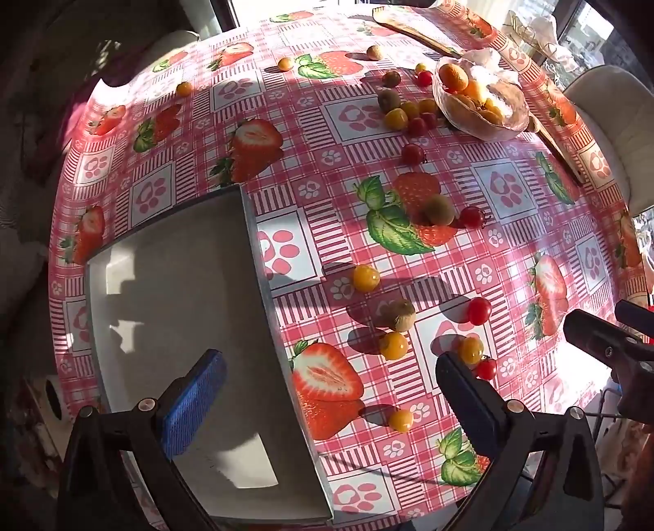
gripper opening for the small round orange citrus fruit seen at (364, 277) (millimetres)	21
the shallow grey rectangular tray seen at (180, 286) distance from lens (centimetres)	20.8
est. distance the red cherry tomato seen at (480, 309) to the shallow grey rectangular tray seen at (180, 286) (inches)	10.6
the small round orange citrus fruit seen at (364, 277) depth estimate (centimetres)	19.2
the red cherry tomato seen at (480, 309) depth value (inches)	7.3
